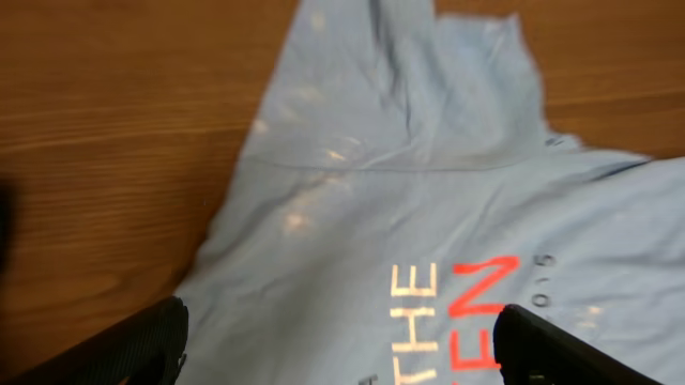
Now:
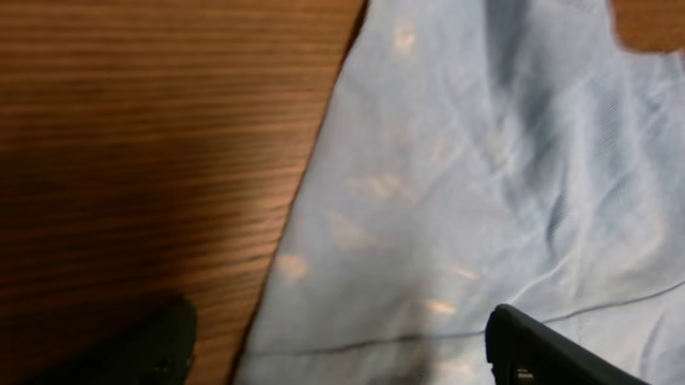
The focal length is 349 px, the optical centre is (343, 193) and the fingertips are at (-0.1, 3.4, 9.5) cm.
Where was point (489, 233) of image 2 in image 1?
[368, 121]
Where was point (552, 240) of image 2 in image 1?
[409, 128]
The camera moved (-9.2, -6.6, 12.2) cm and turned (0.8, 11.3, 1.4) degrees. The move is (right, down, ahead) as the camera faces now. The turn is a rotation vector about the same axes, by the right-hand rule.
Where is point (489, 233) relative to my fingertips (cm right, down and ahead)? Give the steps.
Same point in image 1: (368, 121)
Lens distortion: small
With the camera's turn undone = (368, 121) rotated by (-0.8, -11.3, -1.4) degrees = (297, 126)
Parallax in x = 297 - 489 = -192 px
Pixels from centre = 297 - 343 = -46 px
Depth = (focal length · move right - pixels from centre · move ahead) / parallax = (349 · (-9.2) - (-46) · 12.2) / (-192) = (-3210.8 - (-561.2)) / (-192) = -2649.6 / (-192) = 13.8 cm
Right of the camera = (x - centre x) · depth / focal length = (489 - 343) · 13.8 / 349 = 5.8 cm
Down from the camera = (y - centre y) · depth / focal length = (233 - 193) · 13.8 / 349 = 1.6 cm
Offset = (right, down, depth) - fingertips = (5.8, 1.6, 13.8) - (-0.1, 3.4, 9.5) = (5.9, -1.8, 4.3) cm
Would closing now pinch that exact spot? no
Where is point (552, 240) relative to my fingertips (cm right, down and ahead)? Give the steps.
Same point in image 1: (409, 128)
Lens distortion: small
With the camera's turn undone = (409, 128) rotated by (-0.8, -11.3, -1.4) degrees = (338, 133)
Parallax in x = 338 - 552 = -214 px
Pixels from centre = 338 - 343 = -5 px
Depth = (focal length · move right - pixels from centre · move ahead) / parallax = (349 · (-9.2) - (-5) · 12.2) / (-214) = (-3210.8 - (-61)) / (-214) = -3149.8 / (-214) = 14.7 cm
Right of the camera = (x - centre x) · depth / focal length = (552 - 343) · 14.7 / 349 = 8.8 cm
Down from the camera = (y - centre y) · depth / focal length = (240 - 193) · 14.7 / 349 = 2.0 cm
Offset = (right, down, depth) - fingertips = (8.8, 2.0, 14.7) - (-0.1, 3.4, 9.5) = (8.9, -1.4, 5.2) cm
Would closing now pinch that exact spot? no
